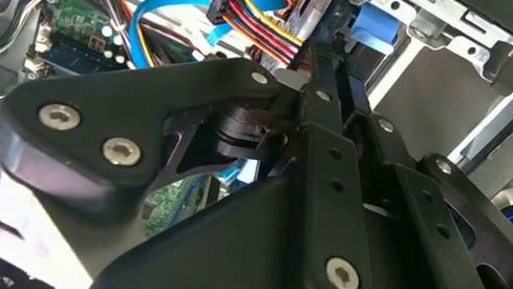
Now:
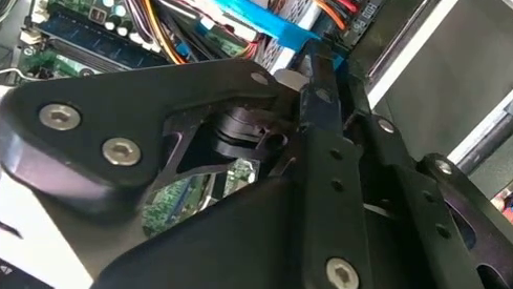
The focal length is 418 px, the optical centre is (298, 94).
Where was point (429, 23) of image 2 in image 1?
[390, 75]
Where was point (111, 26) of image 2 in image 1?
[109, 54]
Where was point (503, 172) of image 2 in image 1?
hidden
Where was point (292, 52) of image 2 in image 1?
hidden
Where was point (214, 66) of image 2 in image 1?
on the gripper
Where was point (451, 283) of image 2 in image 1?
on the gripper
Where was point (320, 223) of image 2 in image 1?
on the gripper
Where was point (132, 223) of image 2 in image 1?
on the gripper
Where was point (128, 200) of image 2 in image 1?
on the gripper
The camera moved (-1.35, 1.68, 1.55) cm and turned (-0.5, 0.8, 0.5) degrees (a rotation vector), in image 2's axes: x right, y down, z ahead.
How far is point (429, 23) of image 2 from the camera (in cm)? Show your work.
In image 1: (390, 75)
Lens distortion: small
Without the rotation = (390, 75) rotated by (0.5, -0.8, -0.5) degrees = (384, 71)
Shift in y = 71 − 23 = 48 px
Pixels from centre = 71 − 94 = -23 px
Depth = (focal length × move down − pixels from centre × move ahead) / shift = (418 × 1.68 − (-23) × 1.55) / 48 = (702.24 − (-35.65)) / 48 = 737.89 / 48 = 15.4 cm
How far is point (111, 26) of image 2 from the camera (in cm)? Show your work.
In image 1: (109, 54)
Lens distortion: small
Without the rotation = (109, 54) rotated by (0.5, -0.8, -0.5) degrees = (101, 52)
Shift in y = 52 − 26 = 26 px
Pixels from centre = 52 − 94 = -42 px
Depth = (focal length × move down − pixels from centre × move ahead) / shift = (418 × 1.68 − (-42) × 1.55) / 26 = (702.24 − (-65.1)) / 26 = 767.34 / 26 = 29.5 cm
